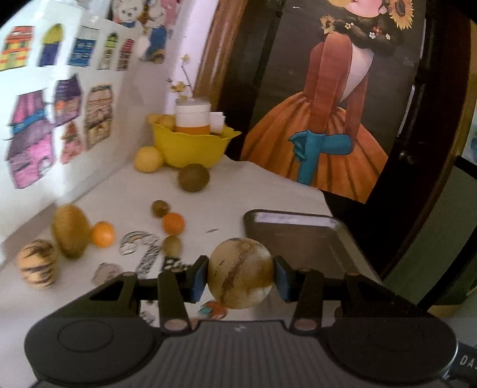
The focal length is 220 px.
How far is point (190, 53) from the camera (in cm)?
48.2
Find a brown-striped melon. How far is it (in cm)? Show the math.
Position in the image: (241, 264)
Edge pixels: (208, 273), (273, 273)
Span in pixels = 273 − 208 = 65 px
True span ≈ 3.8 cm
Depth = focal length × true span ÷ span in pixels = 220 × 3.8 ÷ 65 = 12.9 cm
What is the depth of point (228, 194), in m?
0.446
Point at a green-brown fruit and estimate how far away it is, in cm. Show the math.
Position in the image: (193, 177)
Edge pixels: (177, 178), (209, 178)
Span in pixels = 209 − 177 = 32 px
True span ≈ 6.1 cm
Depth = focal length × true span ÷ span in pixels = 220 × 6.1 ÷ 32 = 41.9 cm
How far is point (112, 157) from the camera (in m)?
0.369
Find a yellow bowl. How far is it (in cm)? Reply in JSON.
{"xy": [181, 150], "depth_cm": 43.2}
